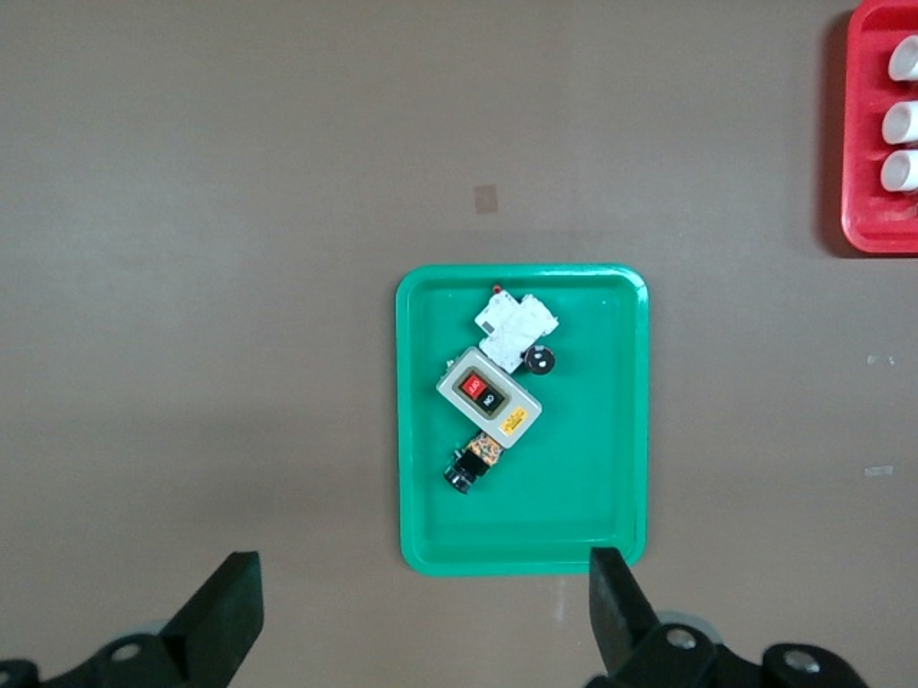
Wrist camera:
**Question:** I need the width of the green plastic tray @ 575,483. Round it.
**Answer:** I'd estimate 26 cm.

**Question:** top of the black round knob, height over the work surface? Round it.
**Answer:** It reaches 5 cm.

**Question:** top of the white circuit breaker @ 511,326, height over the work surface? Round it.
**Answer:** It reaches 4 cm.

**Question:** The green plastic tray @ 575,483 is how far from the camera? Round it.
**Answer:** The depth is 62 cm.

